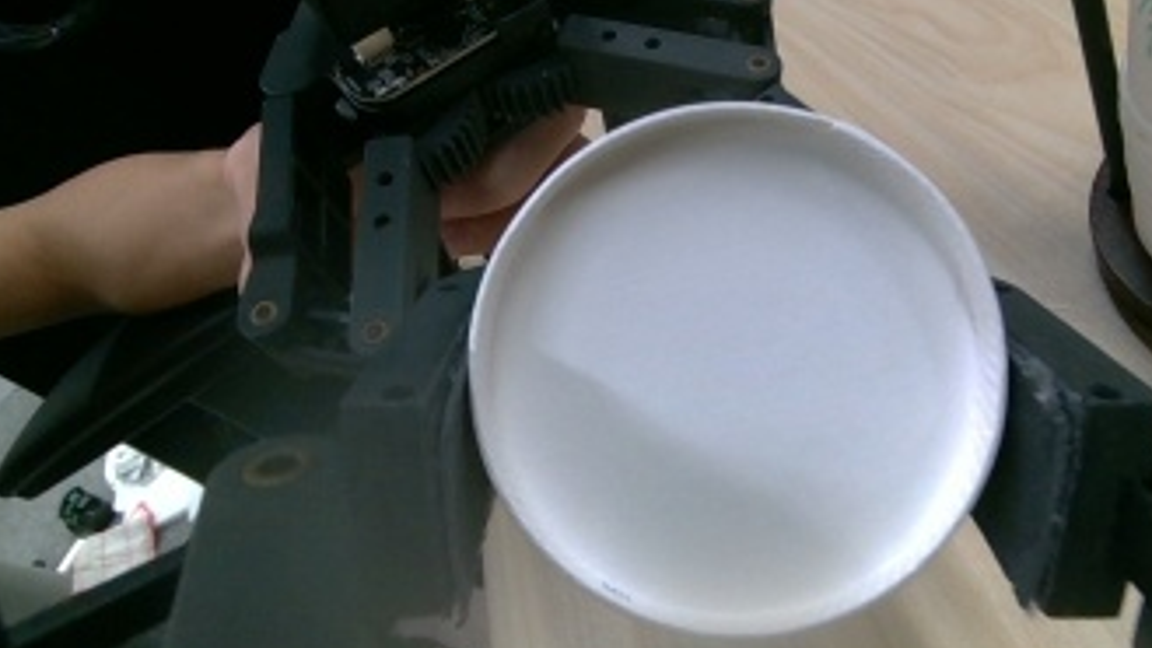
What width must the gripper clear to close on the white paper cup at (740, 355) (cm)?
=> 5.3
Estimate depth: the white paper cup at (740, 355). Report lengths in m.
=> 0.077
